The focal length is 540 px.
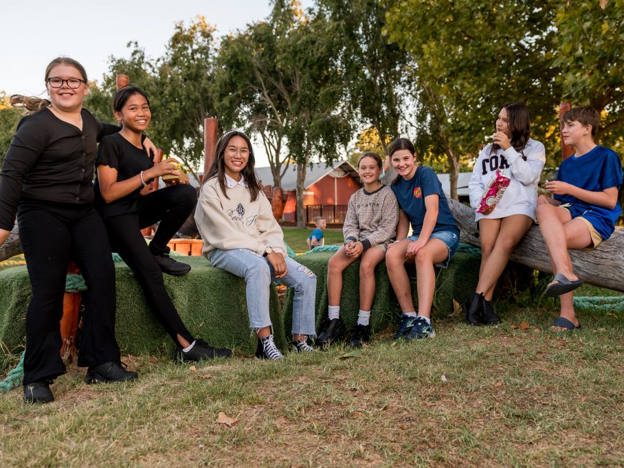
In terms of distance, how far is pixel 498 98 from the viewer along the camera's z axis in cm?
1201

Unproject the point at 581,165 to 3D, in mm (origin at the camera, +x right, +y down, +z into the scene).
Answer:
(2116, -535, 4317)

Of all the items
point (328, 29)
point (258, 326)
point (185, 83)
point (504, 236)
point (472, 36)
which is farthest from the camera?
point (185, 83)

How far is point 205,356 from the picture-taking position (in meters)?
3.71

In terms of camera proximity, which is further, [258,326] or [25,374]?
[258,326]

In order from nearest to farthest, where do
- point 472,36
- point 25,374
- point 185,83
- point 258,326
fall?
point 25,374 < point 258,326 < point 472,36 < point 185,83

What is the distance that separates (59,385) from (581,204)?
3957mm

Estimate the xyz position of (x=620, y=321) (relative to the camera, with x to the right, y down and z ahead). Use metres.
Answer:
(2.45, 0.70, 4.38)

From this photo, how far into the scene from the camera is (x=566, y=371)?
3.23m

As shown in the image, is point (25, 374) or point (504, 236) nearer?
point (25, 374)

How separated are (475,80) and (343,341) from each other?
925 centimetres

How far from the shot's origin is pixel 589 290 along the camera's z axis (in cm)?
743

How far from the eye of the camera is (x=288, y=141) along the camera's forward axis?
24.2 meters

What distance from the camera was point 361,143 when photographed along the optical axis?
2606cm

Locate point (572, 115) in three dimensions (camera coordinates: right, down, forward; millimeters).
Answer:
(2054, -937, 4323)

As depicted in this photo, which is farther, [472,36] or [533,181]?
[472,36]

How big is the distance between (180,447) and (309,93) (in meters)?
21.7

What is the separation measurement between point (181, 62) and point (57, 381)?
86.0 feet

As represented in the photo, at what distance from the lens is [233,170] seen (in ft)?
13.9

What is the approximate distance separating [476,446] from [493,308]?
2581 mm

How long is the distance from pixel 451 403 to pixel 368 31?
19717mm

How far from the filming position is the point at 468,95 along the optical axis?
1199 centimetres

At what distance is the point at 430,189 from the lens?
461 cm
